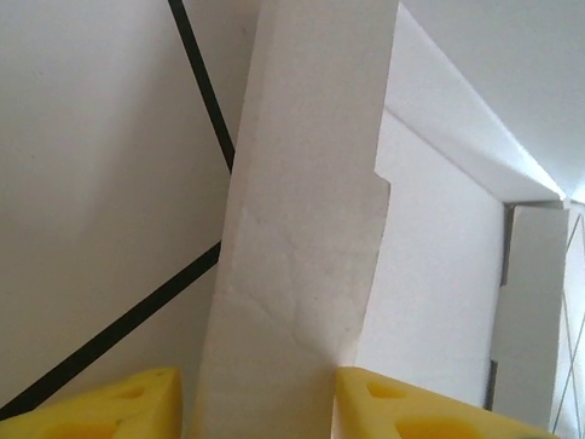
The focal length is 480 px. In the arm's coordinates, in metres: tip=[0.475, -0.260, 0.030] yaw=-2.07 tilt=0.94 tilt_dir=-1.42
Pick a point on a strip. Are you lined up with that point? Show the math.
Strip: pixel (94, 348)
Going straight down, the gripper lands at: (253, 389)
Gap right in the picture ≈ -0.024 m
Gap up in the picture ≈ 0.009 m
Picture right, in the arm's axes = (cos(yaw), sin(yaw)) = (cos(-2.07), sin(-2.07)) = (-0.479, -0.878)
Picture up, in the arm's axes = (-sin(yaw), cos(yaw)) = (0.878, -0.479)
Move = gap right * picture right + gap up * picture up = -0.024 * (-0.479, -0.878) + 0.009 * (0.878, -0.479) = (0.019, 0.017) m
Goal = tip + move = (0.475, -0.260) + (0.019, 0.017) = (0.494, -0.243) m
Length of the move = sqrt(0.019^2 + 0.017^2) = 0.025 m
Lined up (within 0.02 m)? 0.025 >= 0.02, so no
